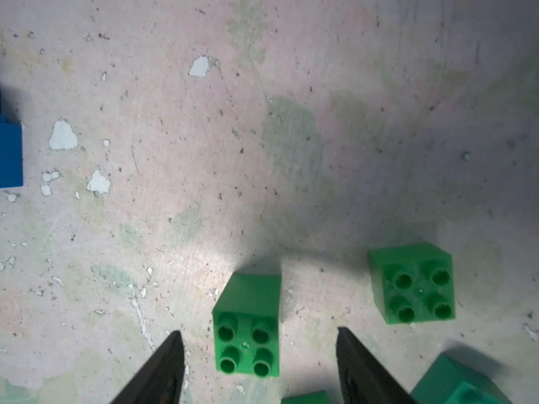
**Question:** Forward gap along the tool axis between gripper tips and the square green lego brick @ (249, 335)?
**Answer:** 0.009 meters.

